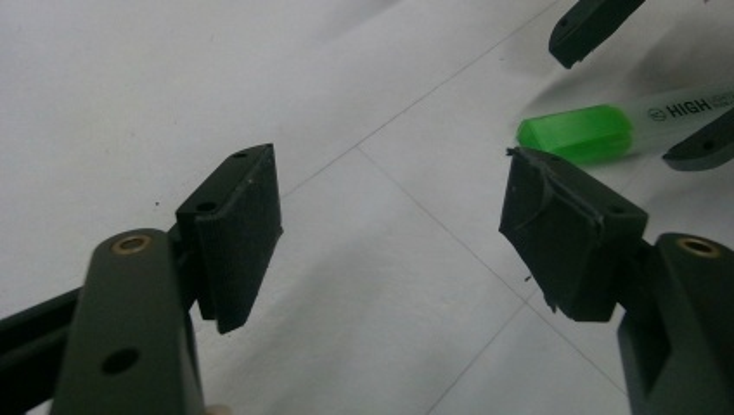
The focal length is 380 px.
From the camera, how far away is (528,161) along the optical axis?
94 mm

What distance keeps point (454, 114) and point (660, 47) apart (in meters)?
0.125

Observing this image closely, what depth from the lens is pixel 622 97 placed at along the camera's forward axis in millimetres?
180

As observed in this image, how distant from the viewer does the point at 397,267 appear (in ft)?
0.452

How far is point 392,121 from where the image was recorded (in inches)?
6.71

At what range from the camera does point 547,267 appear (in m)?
0.088

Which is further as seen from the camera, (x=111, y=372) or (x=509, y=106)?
(x=509, y=106)

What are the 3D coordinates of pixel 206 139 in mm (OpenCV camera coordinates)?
(-69, -30, 163)

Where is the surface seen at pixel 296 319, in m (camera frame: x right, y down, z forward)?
(-0.023, 0.038, 0.128)

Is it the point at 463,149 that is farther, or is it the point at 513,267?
the point at 463,149

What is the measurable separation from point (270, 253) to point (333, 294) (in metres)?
0.036

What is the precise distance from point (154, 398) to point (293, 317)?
83mm

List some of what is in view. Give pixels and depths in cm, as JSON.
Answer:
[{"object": "green cap", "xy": [575, 134], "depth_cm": 15.1}]

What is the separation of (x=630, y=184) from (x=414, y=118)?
0.096 m

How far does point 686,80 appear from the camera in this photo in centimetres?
18.6

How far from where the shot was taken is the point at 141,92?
174 mm

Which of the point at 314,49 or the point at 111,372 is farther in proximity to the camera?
the point at 314,49

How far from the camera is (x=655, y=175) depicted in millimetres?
159
